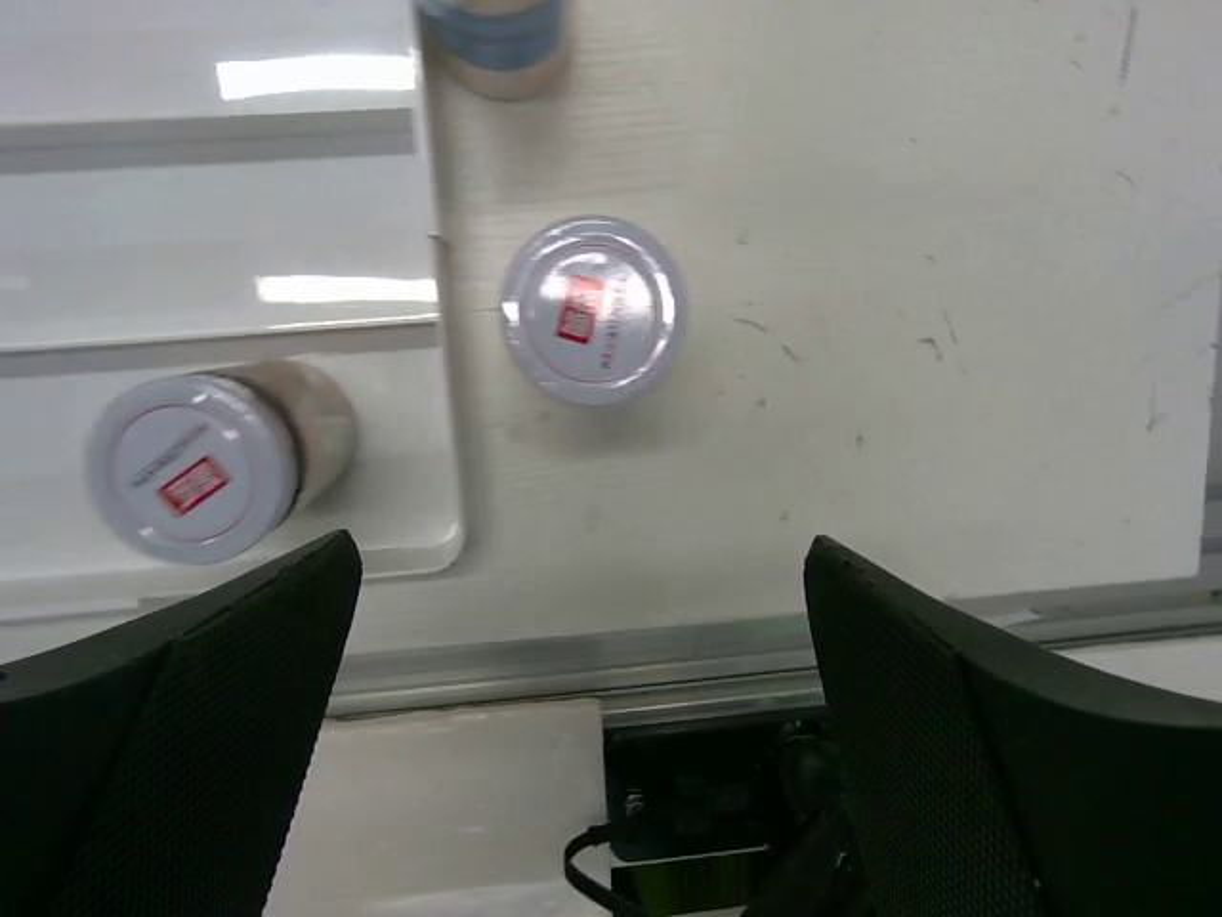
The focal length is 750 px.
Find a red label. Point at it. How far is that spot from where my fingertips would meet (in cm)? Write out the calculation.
Where the fingertips would meet: pixel (579, 553), depth ~ 14.9 cm
Red label: pixel (193, 486), depth ~ 23.7 cm
Forward = object depth - fingertip depth = 23.7 - 14.9 = 8.8 cm
Right of the fingertips ~ -12.7 cm
Down from the fingertips ~ -1.1 cm
Straight-line distance = sqrt(forward**2 + right**2 + down**2) = sqrt(8.8**2 + (-12.7)**2 + (-1.1)**2) = 15.5 cm
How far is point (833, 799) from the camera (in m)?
0.31
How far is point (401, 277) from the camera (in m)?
0.32
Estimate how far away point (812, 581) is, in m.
0.14
